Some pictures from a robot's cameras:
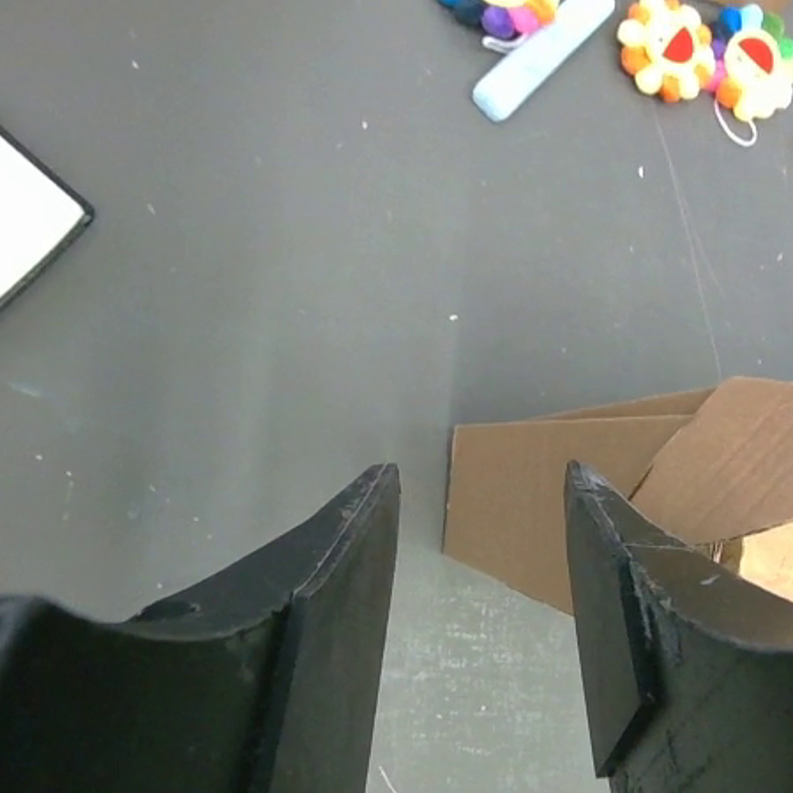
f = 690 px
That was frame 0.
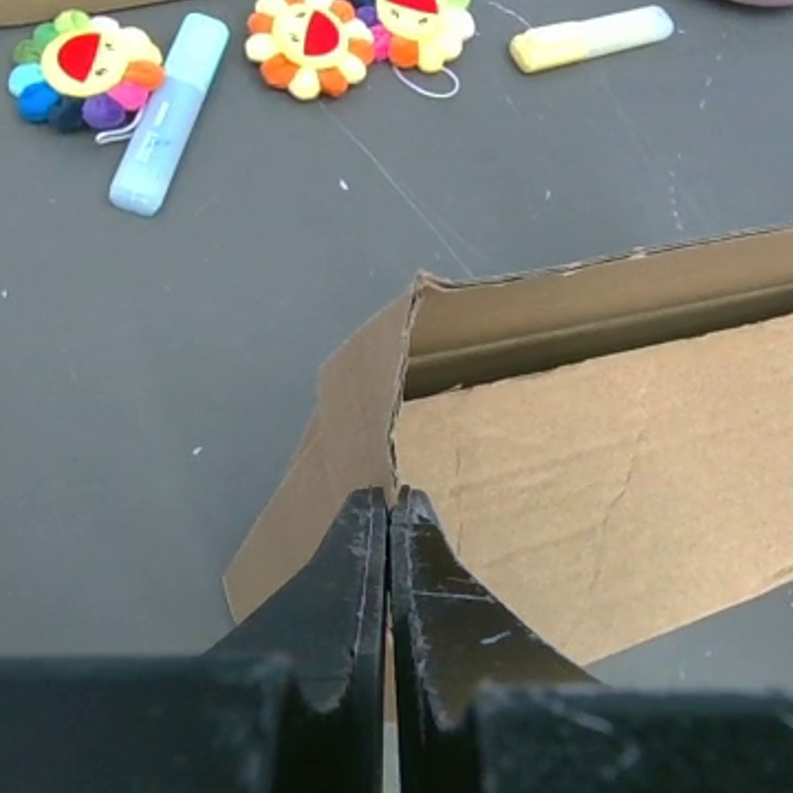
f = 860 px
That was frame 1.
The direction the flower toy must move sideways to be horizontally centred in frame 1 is right.
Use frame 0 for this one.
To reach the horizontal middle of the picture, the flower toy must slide left.
